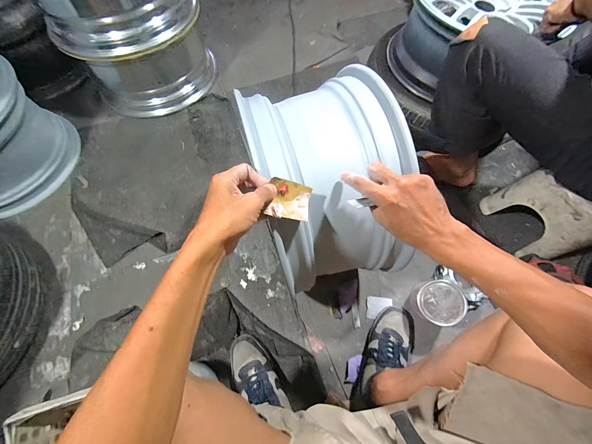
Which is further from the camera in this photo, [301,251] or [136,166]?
[136,166]

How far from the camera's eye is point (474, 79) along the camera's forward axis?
0.520 m

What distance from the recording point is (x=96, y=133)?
37.44 inches

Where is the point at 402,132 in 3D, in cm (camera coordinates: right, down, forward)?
(16.0, -13.5, 38.5)

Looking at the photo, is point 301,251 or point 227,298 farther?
point 227,298

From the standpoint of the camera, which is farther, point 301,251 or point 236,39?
point 236,39

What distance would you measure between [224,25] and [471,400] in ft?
5.148

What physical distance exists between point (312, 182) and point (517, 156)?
33.75 inches

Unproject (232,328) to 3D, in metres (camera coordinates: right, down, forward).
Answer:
(-0.169, 0.282, 0.679)

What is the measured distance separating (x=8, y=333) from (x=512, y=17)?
1.430 m

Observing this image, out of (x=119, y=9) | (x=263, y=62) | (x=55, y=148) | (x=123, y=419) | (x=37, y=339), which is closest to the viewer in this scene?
(x=123, y=419)

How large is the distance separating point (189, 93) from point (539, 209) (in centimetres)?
123.0

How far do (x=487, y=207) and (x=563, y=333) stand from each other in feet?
2.136

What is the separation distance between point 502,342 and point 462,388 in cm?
9.2

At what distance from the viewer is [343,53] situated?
1087 millimetres

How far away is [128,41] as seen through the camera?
81.8 cm

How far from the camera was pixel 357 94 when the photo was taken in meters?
0.427

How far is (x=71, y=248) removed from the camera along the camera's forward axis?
0.770 meters

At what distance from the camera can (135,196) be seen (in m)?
0.834

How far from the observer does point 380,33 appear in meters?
1.094

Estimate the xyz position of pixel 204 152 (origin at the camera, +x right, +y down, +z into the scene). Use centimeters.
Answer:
(-32.0, -24.4, 89.6)

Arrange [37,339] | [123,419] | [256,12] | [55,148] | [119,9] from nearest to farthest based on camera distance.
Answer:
1. [123,419]
2. [37,339]
3. [119,9]
4. [55,148]
5. [256,12]

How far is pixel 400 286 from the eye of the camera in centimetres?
72.7
